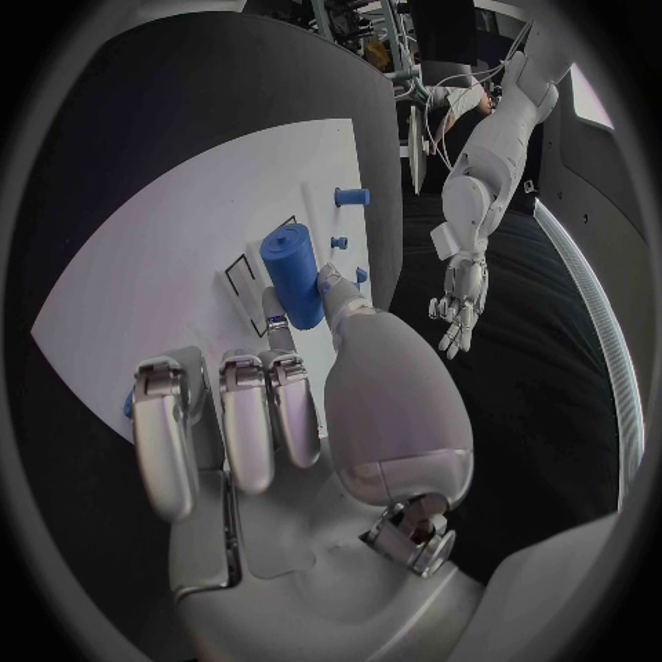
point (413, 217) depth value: 182.4 centimetres
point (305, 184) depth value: 17.5 centimetres
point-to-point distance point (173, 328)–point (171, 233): 4.9 centimetres
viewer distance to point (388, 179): 42.8 centimetres
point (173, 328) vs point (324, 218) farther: point (324, 218)
